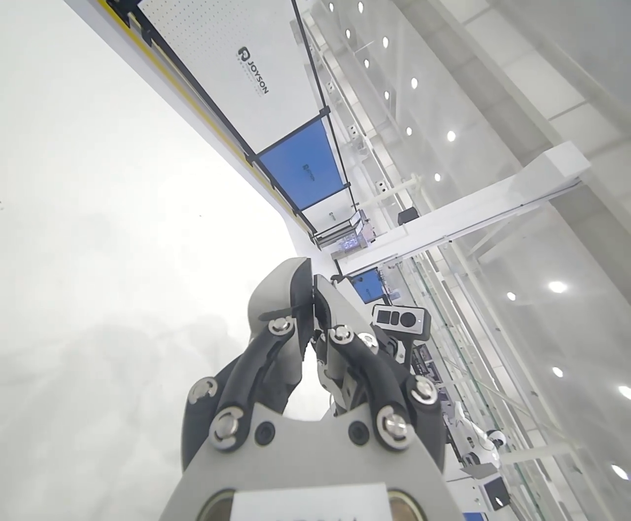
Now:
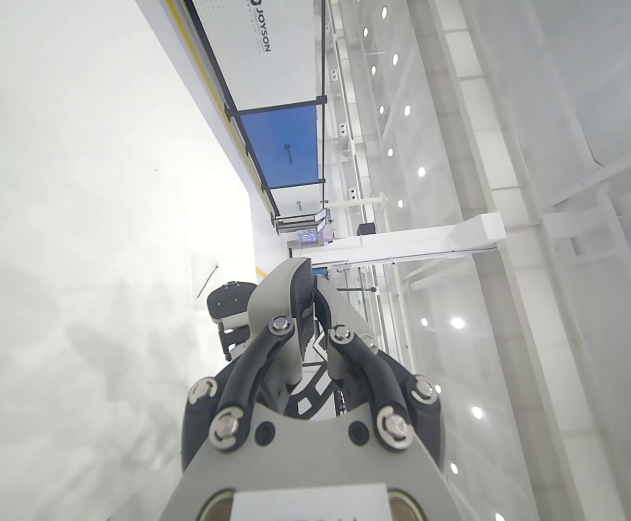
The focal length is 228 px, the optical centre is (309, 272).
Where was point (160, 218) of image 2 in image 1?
[214, 259]
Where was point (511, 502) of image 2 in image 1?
out of view
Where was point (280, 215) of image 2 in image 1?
[317, 231]
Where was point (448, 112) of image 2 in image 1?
[459, 66]
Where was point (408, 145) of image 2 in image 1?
[428, 116]
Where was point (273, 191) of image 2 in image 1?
[305, 212]
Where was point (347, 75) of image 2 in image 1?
[342, 80]
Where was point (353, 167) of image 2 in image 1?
[374, 162]
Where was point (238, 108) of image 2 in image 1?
[256, 152]
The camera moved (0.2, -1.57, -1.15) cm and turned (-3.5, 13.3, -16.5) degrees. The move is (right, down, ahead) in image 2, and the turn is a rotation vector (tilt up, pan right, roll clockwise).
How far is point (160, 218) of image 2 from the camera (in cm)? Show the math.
In image 1: (214, 259)
Lens distortion: small
With the camera's turn undone = (214, 259) rotated by (3.5, -13.3, 16.5) degrees = (155, 204)
Shift in y = 204 - 218 = -14 px
Pixels from centre = 204 - 272 = -68 px
Depth = (focal length · move down - pixels from centre · move ahead) / shift = (228 · (-1.57) - (-68) · (-1.15)) / (-14) = (-357.96 - 78.2) / (-14) = -436.16 / (-14) = 31.2 cm
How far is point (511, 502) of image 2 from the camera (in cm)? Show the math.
In image 1: out of view, so can't triangulate
Depth ≈ 240.0 cm
